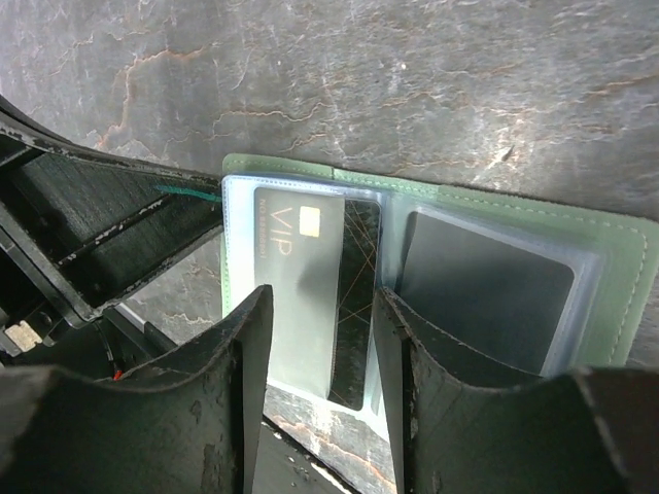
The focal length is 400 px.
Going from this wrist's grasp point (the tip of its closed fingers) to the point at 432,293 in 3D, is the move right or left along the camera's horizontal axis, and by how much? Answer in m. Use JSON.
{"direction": "right", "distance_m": 0.037}

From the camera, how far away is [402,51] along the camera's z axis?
13.1cm

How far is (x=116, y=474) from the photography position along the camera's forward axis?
0.05m

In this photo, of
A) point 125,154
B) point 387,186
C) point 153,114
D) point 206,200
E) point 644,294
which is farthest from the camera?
point 125,154

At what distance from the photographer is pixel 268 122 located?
0.576 ft

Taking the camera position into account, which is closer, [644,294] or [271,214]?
[644,294]

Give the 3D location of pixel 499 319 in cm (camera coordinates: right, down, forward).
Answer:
(5.2, 2.2, 12.2)

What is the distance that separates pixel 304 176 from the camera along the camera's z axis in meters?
0.17

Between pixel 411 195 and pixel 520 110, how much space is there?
1.62 inches

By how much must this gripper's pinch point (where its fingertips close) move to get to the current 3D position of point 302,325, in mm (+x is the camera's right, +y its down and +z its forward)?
(-8, 14, 17)

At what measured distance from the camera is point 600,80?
99mm

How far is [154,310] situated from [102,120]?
0.451 feet

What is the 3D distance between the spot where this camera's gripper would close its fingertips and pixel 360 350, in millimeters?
27

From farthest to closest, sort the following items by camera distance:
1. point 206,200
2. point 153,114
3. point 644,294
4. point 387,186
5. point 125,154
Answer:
point 125,154
point 153,114
point 206,200
point 387,186
point 644,294

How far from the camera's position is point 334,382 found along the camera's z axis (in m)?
0.17

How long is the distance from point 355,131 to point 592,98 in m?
0.07

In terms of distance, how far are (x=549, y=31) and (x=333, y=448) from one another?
18.5 cm

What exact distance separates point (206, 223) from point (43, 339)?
0.07 metres

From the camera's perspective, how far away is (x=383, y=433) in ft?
0.54

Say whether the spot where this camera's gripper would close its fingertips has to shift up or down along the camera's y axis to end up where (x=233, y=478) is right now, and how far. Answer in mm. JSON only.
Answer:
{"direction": "down", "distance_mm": 34}

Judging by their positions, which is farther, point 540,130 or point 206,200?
point 206,200

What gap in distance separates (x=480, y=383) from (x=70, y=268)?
0.15 meters

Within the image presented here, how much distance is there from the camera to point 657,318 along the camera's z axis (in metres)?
0.10

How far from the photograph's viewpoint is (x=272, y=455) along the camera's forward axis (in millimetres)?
225

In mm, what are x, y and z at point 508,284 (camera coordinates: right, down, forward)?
(53, 11, 119)

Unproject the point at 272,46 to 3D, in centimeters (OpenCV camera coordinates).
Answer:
(-2.3, -8.3, 16.5)
